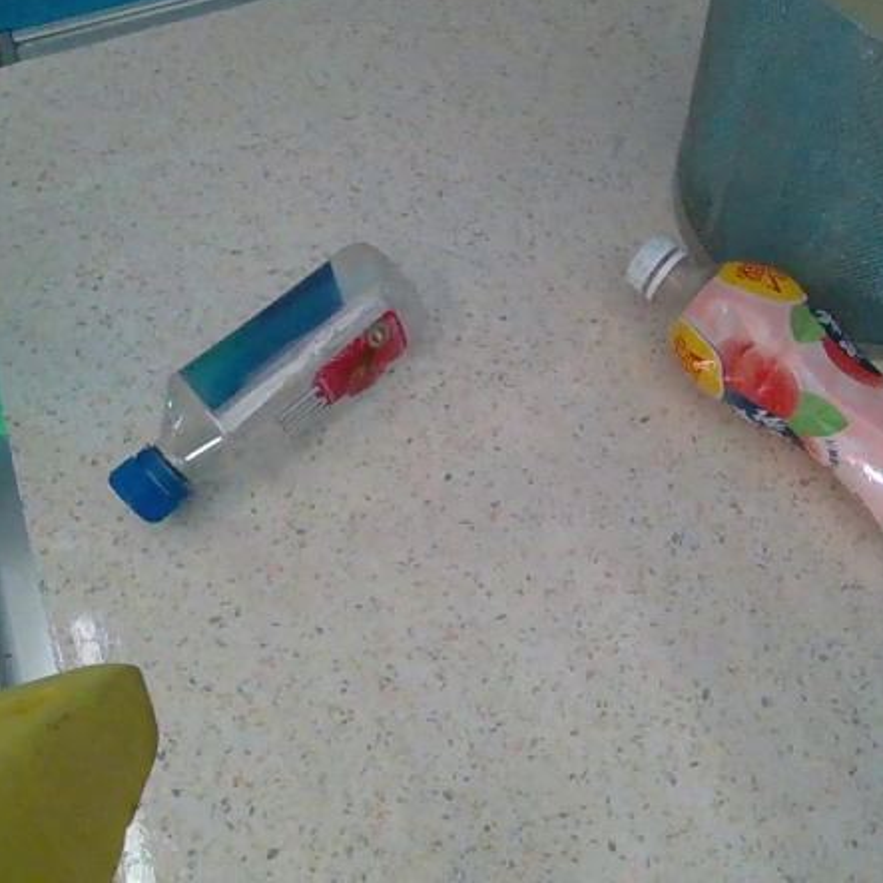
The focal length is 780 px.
Which of the blue-capped bottle at <325, 339> or the blue cap at <148, 483> survives longer if the picture is cropped downward from its top? Return JSON. -> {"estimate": "the blue cap"}
If one person said the white cap at <662, 254> is left of the blue-capped bottle at <325, 339> and another said the blue-capped bottle at <325, 339> is left of the white cap at <662, 254>, which claim would be wrong, the first claim or the second claim? Return JSON. -> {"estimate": "the first claim"}
A vertical partition drawn in the image halfway between the white cap at <662, 254> and the blue cap at <148, 483> splits the picture in two. Which part holds the white cap at <662, 254>: right or left? Return JSON. -> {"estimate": "right"}
If someone named the wrong side of the blue-capped bottle at <325, 339> for the blue cap at <148, 483> from the camera's view, which side would a correction say: right or left? Return JSON. -> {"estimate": "left"}
